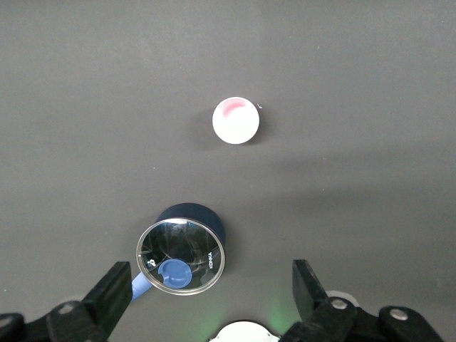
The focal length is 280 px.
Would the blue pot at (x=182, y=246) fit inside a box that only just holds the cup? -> no
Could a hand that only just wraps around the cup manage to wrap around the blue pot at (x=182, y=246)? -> no
